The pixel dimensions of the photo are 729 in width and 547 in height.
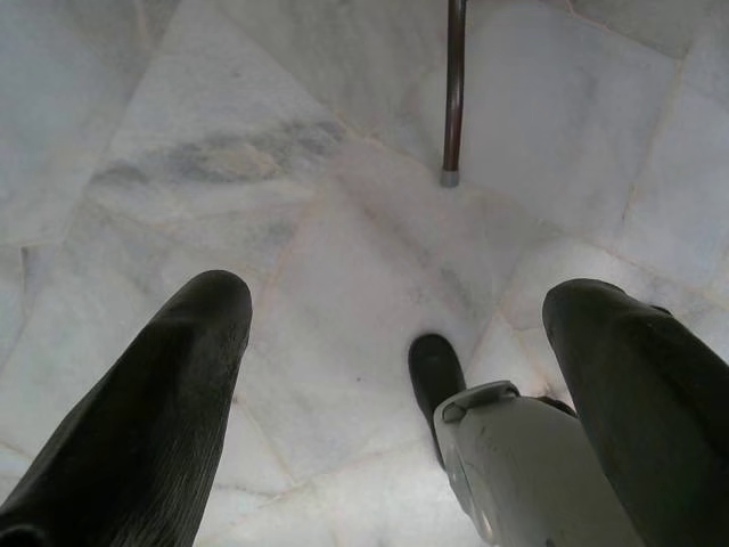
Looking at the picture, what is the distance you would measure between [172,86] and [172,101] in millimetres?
23

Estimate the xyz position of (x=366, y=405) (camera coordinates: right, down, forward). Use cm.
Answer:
(-0.3, 18.0, 63.0)

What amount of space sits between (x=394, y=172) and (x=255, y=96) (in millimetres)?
227

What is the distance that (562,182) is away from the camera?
2.081ft

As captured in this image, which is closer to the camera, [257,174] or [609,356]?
[609,356]

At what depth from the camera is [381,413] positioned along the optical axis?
628mm

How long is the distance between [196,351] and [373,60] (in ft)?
2.15

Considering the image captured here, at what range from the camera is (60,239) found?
673mm

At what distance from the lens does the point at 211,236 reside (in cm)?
65.4

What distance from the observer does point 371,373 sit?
0.63m

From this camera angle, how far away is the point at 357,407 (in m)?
0.63

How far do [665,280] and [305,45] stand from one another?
0.59 meters

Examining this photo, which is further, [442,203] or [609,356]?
[442,203]

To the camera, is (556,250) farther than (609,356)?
Yes

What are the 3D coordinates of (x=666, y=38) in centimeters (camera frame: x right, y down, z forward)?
(41.2, -32.3, 64.0)

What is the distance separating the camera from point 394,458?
2.050ft

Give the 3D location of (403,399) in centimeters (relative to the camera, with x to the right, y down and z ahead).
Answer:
(4.8, 17.2, 62.7)

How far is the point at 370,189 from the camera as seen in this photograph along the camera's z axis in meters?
0.64

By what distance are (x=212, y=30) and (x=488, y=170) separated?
1.452 feet

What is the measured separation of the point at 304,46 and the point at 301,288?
0.34m

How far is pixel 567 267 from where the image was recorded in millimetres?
628
